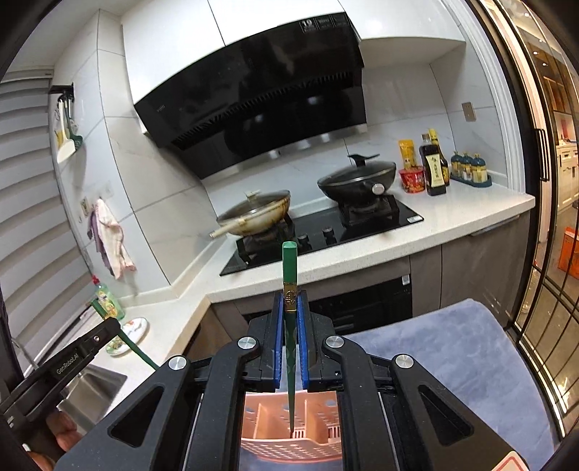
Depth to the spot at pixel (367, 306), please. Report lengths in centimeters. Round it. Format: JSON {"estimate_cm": 70}
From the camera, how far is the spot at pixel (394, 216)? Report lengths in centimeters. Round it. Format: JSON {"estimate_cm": 75}
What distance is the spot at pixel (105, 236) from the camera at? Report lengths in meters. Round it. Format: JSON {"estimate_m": 0.62}
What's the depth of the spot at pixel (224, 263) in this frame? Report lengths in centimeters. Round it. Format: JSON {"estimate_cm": 92}
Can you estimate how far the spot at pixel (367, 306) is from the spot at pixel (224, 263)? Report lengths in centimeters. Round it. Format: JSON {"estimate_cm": 59}
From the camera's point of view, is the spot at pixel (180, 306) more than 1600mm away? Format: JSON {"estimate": false}
